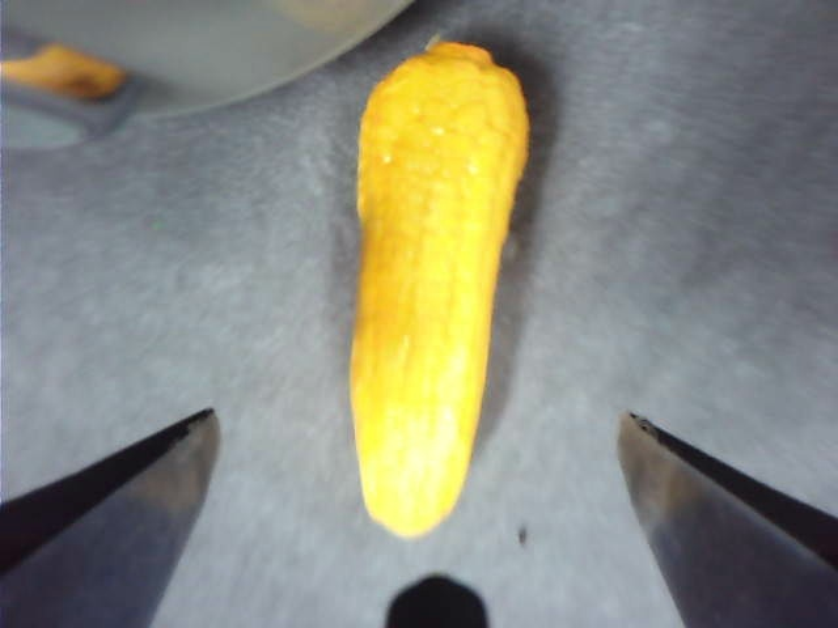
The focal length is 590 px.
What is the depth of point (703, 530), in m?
0.102
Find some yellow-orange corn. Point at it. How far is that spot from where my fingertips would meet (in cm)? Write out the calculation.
Where the fingertips would meet: pixel (428, 425), depth: about 13.4 cm
Yellow-orange corn: pixel (431, 281), depth: about 14.6 cm
Ahead = object depth - fingertip depth = 14.6 - 13.4 = 1.2 cm
Right of the fingertips: about 0.1 cm
Down from the fingertips: about -3.3 cm
Total distance = sqrt(ahead^2 + right^2 + down^2) = sqrt(1.2^2 + 0.1^2 + (-3.3)^2) = 3.5 cm
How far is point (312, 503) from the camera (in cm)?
20.2
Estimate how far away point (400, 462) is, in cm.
15.6
